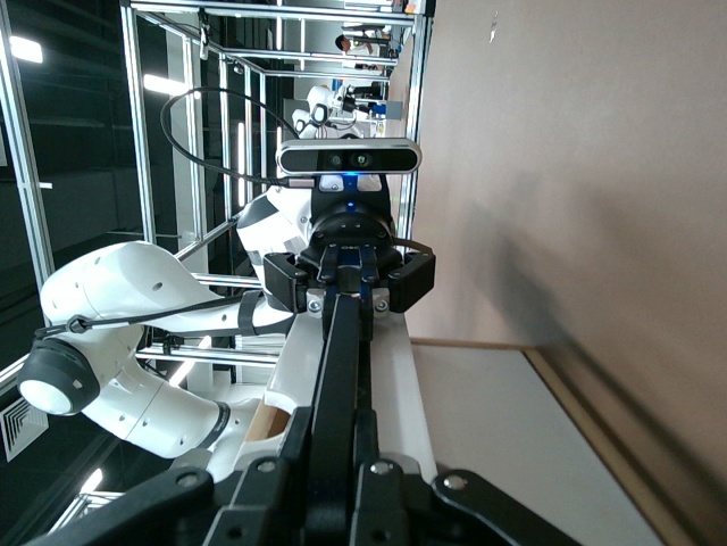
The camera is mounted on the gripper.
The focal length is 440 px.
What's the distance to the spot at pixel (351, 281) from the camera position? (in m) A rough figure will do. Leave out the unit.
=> 0.26
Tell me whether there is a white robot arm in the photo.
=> Yes, there is a white robot arm in view.
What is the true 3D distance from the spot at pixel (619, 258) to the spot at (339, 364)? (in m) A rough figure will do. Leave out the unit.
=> 0.19
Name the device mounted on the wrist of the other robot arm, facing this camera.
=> A silver and black camera
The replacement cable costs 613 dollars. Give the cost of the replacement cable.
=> 613 dollars
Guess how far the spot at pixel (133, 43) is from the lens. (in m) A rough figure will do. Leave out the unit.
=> 1.88
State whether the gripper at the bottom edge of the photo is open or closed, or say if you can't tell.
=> Can't tell for sure
